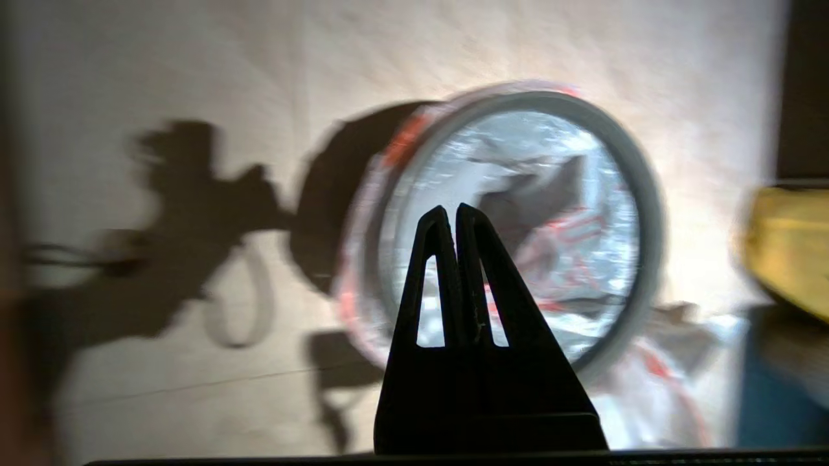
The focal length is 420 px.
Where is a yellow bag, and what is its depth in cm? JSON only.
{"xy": [787, 235], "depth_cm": 70.5}
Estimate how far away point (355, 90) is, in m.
0.55
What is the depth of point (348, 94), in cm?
55.0
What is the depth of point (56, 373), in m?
0.51
